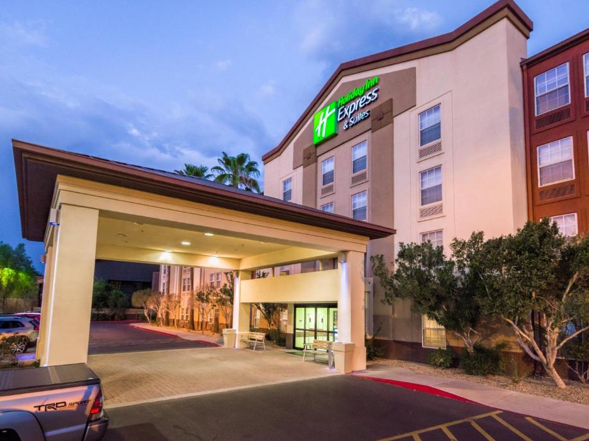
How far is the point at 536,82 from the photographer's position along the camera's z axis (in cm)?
1601

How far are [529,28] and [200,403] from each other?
18085 mm

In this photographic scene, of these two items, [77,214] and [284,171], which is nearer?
[77,214]

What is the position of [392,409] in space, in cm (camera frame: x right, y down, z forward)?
(221, 423, 963)

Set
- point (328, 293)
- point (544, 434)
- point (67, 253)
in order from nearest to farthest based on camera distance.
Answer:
point (544, 434) → point (67, 253) → point (328, 293)

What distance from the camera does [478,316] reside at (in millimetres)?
14700

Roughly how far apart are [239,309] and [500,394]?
1391 cm

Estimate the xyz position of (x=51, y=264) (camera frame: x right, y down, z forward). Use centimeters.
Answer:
(-810, 147, 1469)

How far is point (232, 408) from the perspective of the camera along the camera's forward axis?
9.55 m

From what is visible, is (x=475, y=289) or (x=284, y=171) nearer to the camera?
(x=475, y=289)

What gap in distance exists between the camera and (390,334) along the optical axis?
18826mm

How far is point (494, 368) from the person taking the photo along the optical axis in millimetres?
14250

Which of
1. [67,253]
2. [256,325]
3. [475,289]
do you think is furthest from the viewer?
[256,325]

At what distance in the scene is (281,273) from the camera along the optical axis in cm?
2704

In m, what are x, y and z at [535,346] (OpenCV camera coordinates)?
(6.68, 3.49, 11.75)

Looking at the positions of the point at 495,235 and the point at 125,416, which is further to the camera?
the point at 495,235

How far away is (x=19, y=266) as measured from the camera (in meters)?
58.4

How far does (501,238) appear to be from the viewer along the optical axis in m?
12.1

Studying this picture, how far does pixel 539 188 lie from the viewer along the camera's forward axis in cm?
1542

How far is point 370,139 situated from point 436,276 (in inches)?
374

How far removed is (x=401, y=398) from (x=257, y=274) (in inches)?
735

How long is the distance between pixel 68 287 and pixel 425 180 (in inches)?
569

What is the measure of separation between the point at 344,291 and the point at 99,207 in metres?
8.63
